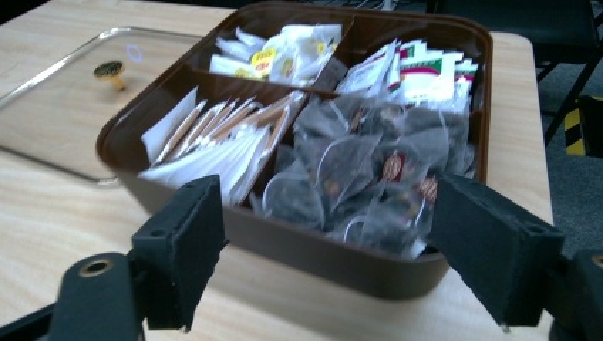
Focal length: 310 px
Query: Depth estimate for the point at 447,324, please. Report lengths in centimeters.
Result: 18
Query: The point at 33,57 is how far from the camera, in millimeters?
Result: 442
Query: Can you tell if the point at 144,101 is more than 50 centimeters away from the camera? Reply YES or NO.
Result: NO
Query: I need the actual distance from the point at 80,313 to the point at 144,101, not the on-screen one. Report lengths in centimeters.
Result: 23
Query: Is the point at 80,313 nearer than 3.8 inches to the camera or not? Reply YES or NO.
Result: YES
